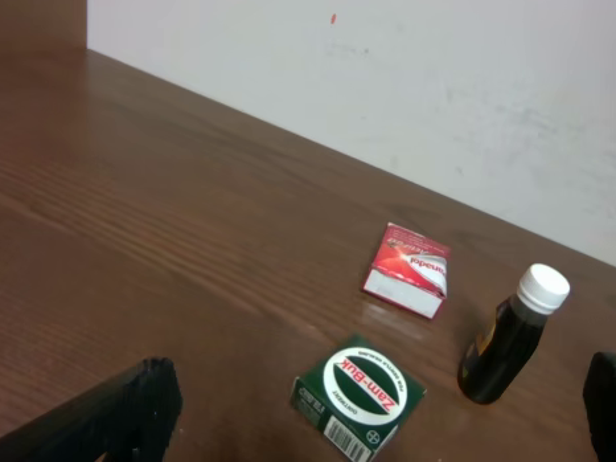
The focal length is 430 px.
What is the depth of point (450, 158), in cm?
58.1
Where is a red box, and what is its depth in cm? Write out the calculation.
Position in the image: (405, 281)
Edge pixels: (376, 257), (446, 285)
Apparent span = √((446 − 376)² + (285 − 257)²) = 75 px
True span ≈ 6.5 cm
Distance = focal length × true span / apparent span = 430 × 6.5 / 75 = 37.3 cm
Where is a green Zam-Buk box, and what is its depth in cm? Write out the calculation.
Position in the image: (358, 396)
Edge pixels: (321, 362), (394, 431)
Apparent span = √((394 − 321)² + (431 − 362)²) = 100 px
True span ≈ 6.0 cm
Distance = focal length × true span / apparent span = 430 × 6.0 / 100 = 25.8 cm
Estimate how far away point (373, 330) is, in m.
0.35
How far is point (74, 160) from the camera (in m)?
0.40
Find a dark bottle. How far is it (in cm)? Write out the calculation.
Position in the image: (502, 348)
Edge pixels: (495, 322), (534, 350)
Apparent span = √((534 − 495)² + (350 − 322)²) = 48 px
True span ≈ 3.3 cm
Distance = focal length × true span / apparent span = 430 × 3.3 / 48 = 29.6 cm
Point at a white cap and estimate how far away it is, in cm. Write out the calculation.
Position in the image: (543, 285)
Edge pixels: (523, 275), (560, 302)
Apparent span = √((560 − 523)² + (302 − 275)²) = 46 px
True span ≈ 2.9 cm
Distance = focal length × true span / apparent span = 430 × 2.9 / 46 = 27.1 cm
